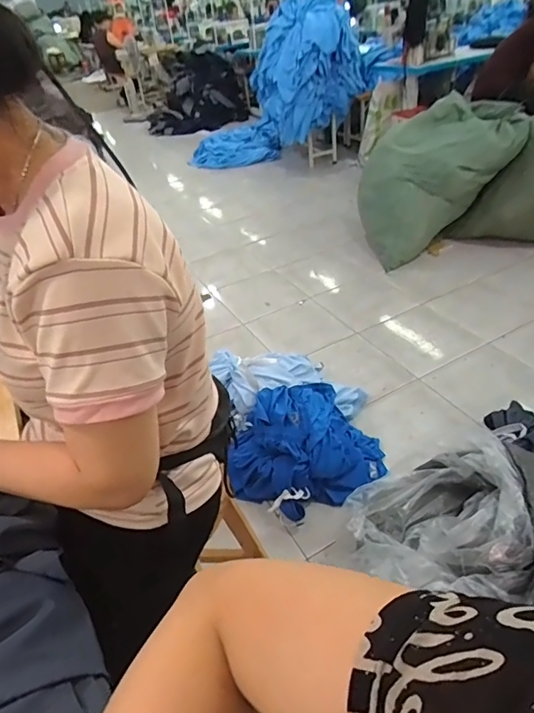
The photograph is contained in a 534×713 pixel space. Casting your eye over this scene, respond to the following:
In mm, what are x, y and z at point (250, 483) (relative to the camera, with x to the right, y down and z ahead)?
(-54, 405, 1517)

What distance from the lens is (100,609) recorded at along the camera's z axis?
575mm

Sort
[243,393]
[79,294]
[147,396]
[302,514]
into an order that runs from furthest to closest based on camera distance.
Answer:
[243,393] > [302,514] > [147,396] > [79,294]

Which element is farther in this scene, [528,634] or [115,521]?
[115,521]

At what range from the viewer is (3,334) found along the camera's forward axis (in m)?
0.467

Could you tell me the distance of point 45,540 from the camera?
1.879 feet

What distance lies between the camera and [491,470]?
1228 millimetres

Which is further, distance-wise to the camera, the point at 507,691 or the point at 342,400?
the point at 342,400

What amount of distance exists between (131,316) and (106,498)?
196 mm

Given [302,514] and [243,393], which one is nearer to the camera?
[302,514]

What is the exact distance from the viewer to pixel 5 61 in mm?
400

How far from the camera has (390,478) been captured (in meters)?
1.445

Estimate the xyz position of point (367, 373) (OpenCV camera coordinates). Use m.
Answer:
(0.405, 0.067, 1.903)

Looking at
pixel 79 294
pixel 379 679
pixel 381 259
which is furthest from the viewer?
pixel 381 259

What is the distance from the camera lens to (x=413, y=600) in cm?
20.6

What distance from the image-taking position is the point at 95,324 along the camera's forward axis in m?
0.407

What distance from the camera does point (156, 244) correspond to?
1.490 ft

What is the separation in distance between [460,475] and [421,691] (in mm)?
1320

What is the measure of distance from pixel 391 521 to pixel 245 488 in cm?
46.1

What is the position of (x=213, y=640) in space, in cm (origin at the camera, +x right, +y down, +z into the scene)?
(-2.8, 15.0, 25.0)

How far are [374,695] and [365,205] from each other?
264.1 centimetres

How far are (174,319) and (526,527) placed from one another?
3.106ft

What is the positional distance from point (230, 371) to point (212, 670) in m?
1.523
